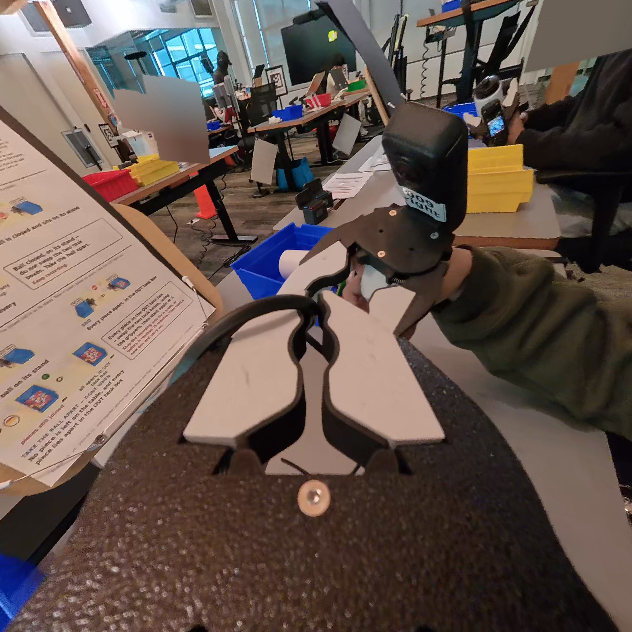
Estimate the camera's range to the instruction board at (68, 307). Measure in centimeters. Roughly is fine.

It's roughly 33 cm from the lens.

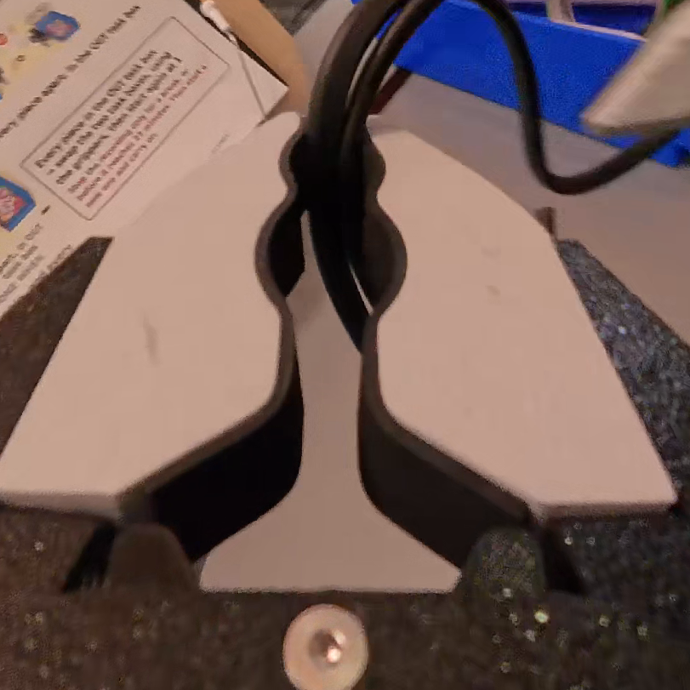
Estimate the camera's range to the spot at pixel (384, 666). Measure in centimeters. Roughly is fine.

It's roughly 6 cm from the lens.

